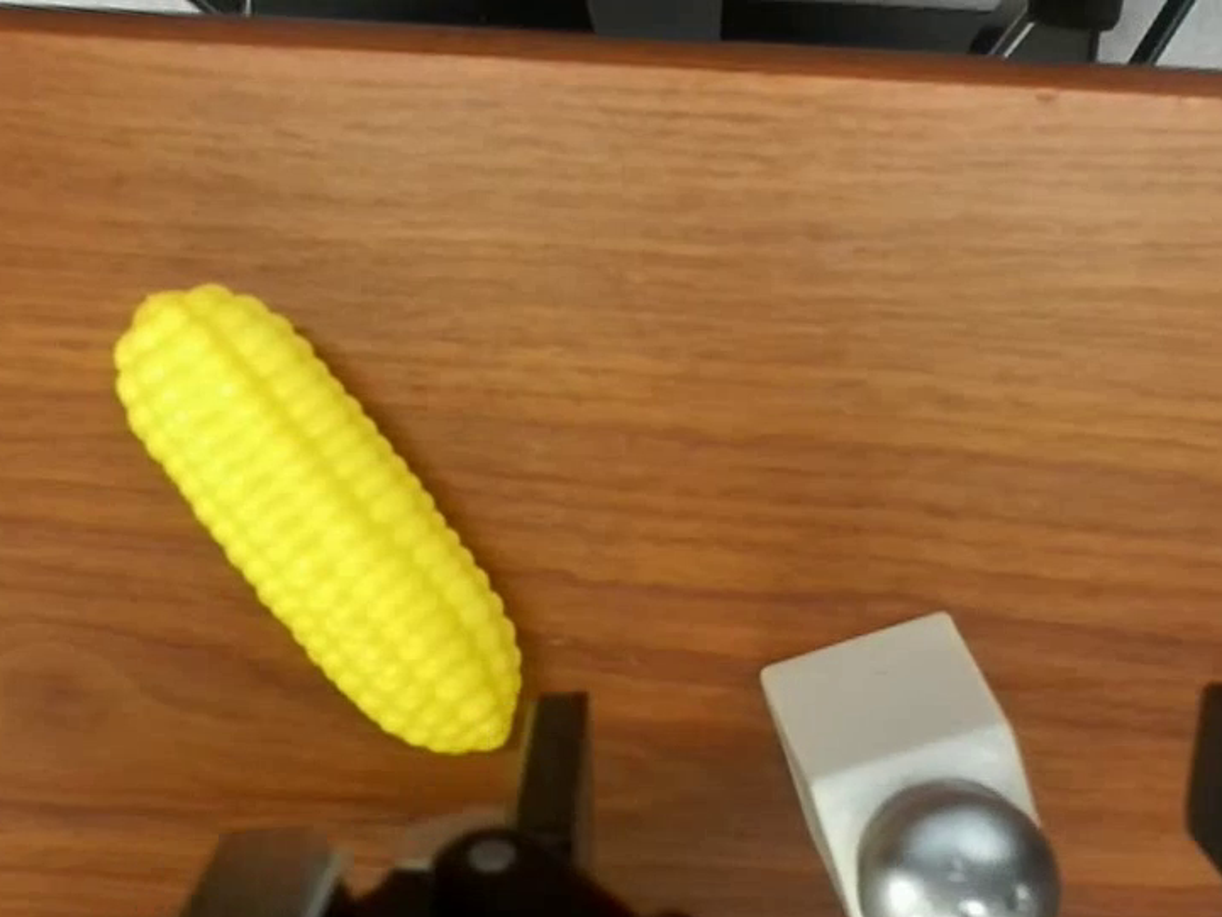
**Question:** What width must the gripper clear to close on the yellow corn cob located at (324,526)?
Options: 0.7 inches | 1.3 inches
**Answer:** 1.3 inches

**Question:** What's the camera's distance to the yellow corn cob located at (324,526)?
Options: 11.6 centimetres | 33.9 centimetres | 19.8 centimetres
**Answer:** 19.8 centimetres

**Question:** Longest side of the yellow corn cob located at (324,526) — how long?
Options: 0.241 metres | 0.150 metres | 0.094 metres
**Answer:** 0.094 metres

